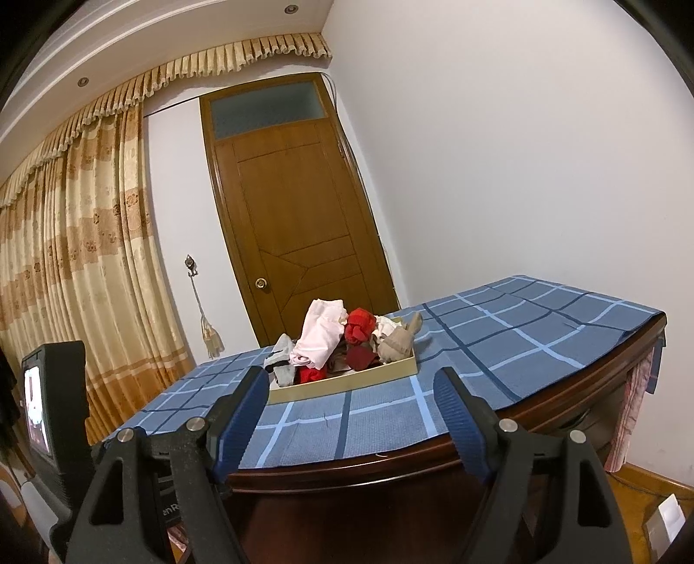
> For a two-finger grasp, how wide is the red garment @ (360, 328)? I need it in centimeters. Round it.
Around 5 cm across.
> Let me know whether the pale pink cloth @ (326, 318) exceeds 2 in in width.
Yes
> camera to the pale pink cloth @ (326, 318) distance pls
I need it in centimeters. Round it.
Estimated at 49 cm.
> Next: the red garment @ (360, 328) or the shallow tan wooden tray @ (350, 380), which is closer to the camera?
I'd say the shallow tan wooden tray.
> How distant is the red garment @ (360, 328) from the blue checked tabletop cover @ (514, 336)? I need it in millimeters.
Around 277 mm, point to point.
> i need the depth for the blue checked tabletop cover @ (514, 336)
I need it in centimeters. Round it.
Maybe 39 cm.
